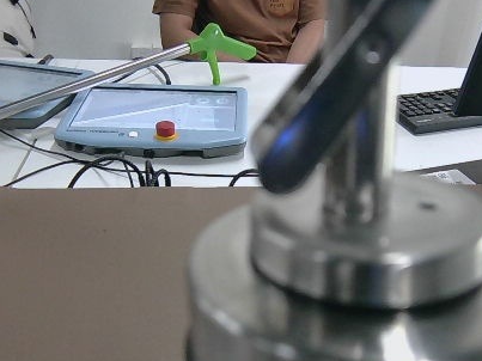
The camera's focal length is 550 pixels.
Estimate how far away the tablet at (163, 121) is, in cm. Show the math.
Real size ≈ 29.0 cm
Edge pixels: (61, 119), (246, 123)
Apparent size = sqrt((246 - 61)^2 + (123 - 119)^2) = 185 px
Distance = focal length * real size / apparent size = 550 * 29.0 / 185 = 86.2 cm
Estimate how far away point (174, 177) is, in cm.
81.2
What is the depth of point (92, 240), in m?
0.519
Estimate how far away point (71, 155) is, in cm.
84.0
